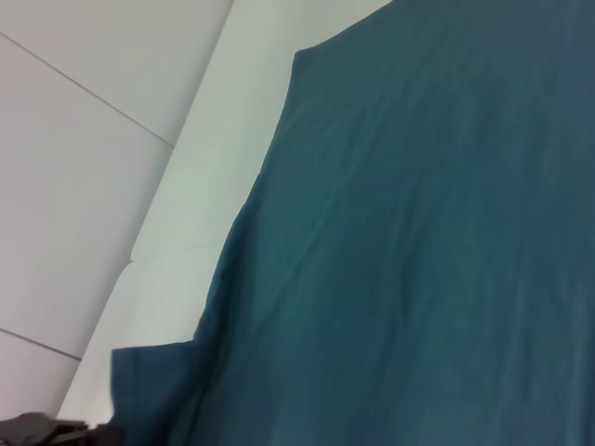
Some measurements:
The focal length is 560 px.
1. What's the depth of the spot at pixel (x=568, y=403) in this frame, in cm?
29.8
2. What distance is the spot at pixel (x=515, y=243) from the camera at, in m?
0.371
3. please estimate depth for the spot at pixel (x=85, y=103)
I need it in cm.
90.1
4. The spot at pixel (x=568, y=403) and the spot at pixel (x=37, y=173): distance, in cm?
77.2
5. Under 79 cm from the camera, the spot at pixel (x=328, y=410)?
yes
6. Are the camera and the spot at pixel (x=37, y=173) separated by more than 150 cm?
no
